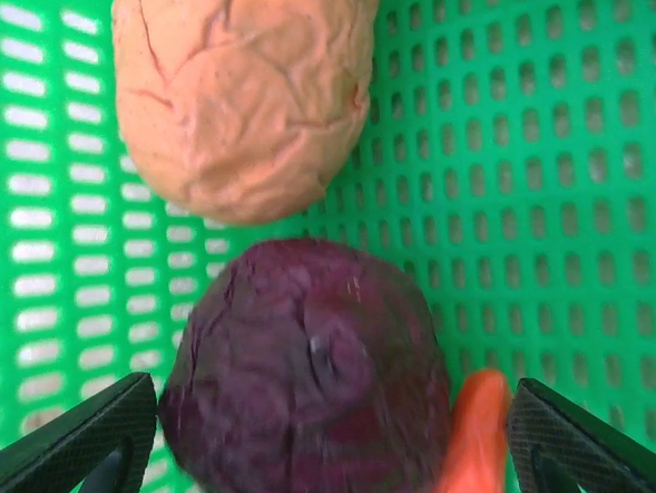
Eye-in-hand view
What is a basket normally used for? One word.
Storage
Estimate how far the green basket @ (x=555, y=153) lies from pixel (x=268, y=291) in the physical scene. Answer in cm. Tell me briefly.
Roughly 7.5 cm.
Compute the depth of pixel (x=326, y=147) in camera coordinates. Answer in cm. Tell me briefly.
It's 9.3 cm away.
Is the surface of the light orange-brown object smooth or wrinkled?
Wrinkled, with creases
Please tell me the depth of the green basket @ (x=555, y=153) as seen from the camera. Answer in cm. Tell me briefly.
The green basket @ (x=555, y=153) sits about 10.4 cm away.
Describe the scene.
A green plastic basket with rows of slots holds a wrinkled, light orange-brown round object and a dark purple round object that looks like a cabbage. Part of an orange object shows beside the purple one. Two dark gripper fingers reach in from the lower corners.
